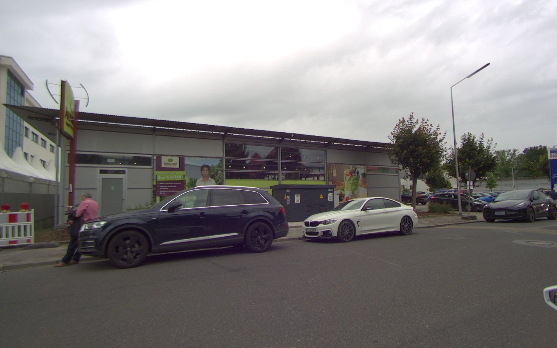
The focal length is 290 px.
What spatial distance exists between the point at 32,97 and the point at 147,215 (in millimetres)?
50266

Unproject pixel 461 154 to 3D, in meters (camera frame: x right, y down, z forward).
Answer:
(16.37, -1.90, 25.92)

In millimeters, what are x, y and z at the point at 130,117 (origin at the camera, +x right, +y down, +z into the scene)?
(-7479, -2844, 14270)

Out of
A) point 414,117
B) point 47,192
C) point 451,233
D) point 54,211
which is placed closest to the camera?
point 451,233

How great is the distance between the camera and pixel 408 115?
64.3 feet

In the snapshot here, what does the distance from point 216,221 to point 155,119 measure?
31.6 feet

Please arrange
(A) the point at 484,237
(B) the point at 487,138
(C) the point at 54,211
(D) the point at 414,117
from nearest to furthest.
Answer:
(A) the point at 484,237
(C) the point at 54,211
(D) the point at 414,117
(B) the point at 487,138

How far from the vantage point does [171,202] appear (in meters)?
6.58

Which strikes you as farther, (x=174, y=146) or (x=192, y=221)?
(x=174, y=146)

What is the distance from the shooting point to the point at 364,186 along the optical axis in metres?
21.9

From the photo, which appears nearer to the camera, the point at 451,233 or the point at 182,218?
the point at 182,218

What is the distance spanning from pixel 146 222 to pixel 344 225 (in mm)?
5677

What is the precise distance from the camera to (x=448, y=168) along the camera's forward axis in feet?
85.5

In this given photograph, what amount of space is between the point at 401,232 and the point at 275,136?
34.0ft

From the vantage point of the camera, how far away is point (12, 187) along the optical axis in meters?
16.2

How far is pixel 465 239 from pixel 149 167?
45.9 feet

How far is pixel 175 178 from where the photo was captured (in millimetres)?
15341

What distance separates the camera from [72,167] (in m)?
13.2

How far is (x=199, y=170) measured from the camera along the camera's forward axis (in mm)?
15964

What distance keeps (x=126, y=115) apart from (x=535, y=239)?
16.5 m

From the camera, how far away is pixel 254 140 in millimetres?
17632

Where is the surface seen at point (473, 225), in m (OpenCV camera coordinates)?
(7.94, 1.94, 11.75)

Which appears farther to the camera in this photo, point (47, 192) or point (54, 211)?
point (47, 192)
